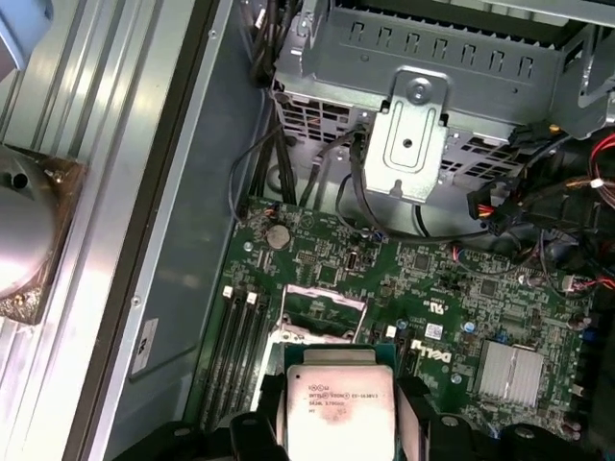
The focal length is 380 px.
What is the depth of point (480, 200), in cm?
28.3
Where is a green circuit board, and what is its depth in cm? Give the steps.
Location: (440, 311)
Edges: (215, 301), (573, 382)
Size in the image = √((573 − 215)² + (382 − 301)²) = 367 px
Actual size ≈ 30.1 cm
Depth = focal length × actual size ÷ size in the image = 380 × 30.1 ÷ 367 = 31.2 cm
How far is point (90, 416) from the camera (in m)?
0.173
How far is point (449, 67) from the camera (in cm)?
25.1
